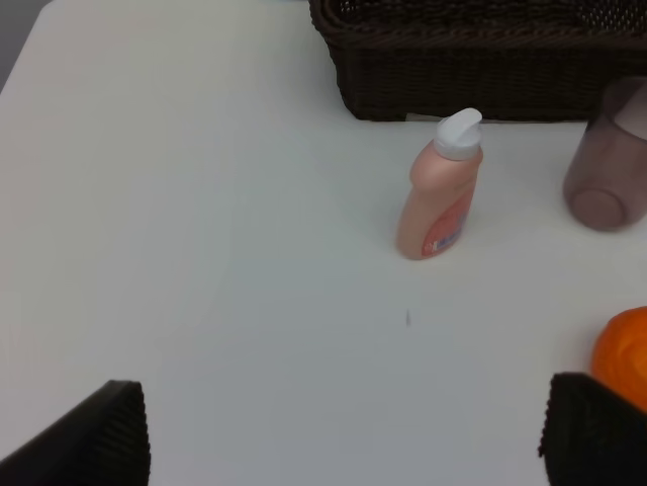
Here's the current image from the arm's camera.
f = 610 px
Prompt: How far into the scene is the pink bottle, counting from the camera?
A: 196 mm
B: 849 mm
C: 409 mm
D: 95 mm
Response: C

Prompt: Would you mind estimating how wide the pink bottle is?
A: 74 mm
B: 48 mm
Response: B

